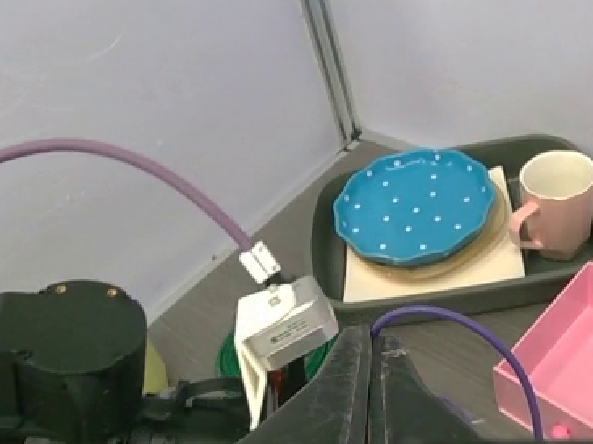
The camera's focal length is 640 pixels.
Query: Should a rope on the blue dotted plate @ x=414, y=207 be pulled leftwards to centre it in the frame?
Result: yes
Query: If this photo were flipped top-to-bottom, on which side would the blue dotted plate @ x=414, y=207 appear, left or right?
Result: right
